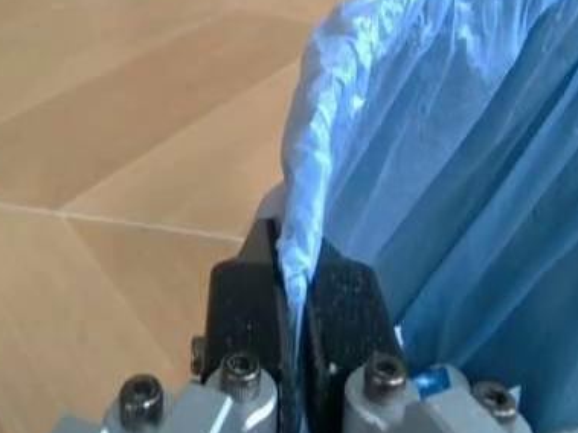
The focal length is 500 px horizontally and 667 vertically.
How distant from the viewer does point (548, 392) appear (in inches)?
10.20

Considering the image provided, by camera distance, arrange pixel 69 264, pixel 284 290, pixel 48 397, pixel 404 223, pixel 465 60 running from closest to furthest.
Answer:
pixel 284 290 < pixel 465 60 < pixel 404 223 < pixel 48 397 < pixel 69 264

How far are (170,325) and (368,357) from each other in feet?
1.45

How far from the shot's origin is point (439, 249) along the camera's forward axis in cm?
24.9

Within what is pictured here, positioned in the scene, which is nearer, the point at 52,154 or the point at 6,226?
the point at 6,226

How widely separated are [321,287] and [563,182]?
0.546ft

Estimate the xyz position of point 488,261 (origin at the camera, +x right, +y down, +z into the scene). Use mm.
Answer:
(98, 17, 252)

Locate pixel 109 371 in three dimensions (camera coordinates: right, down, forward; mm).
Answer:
(-177, 114, 465)

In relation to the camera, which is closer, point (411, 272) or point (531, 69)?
point (531, 69)

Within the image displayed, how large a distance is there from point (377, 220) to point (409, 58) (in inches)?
2.36

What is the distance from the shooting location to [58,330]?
1.558ft

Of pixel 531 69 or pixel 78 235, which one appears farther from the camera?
pixel 78 235

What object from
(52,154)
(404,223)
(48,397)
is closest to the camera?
(404,223)

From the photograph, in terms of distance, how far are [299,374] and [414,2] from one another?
0.11 metres

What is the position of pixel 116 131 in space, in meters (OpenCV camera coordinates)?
(-0.230, -0.084, 0.640)

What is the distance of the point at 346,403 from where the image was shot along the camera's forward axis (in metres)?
0.09

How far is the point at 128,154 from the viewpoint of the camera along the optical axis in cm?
62.3

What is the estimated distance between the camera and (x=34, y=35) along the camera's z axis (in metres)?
0.70

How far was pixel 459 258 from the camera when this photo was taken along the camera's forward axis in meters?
0.25

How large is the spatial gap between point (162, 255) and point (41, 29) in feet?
1.21

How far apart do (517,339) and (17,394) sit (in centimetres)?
41.5

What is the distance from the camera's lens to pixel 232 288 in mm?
111

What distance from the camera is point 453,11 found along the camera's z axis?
0.18 m
